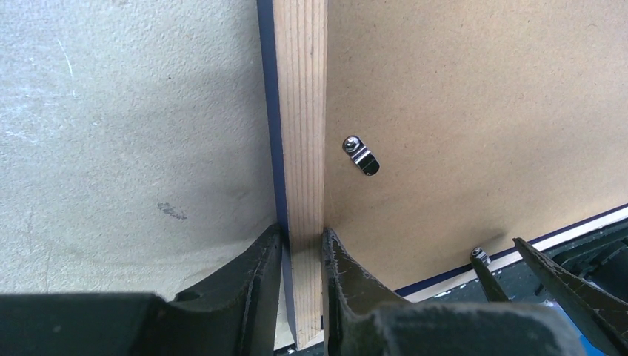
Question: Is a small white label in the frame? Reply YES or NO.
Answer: NO.

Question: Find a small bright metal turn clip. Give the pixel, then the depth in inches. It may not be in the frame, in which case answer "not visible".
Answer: (361, 156), 5 inches

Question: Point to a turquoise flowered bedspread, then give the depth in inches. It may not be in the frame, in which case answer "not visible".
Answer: not visible

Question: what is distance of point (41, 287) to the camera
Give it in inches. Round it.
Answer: Roughly 5 inches.

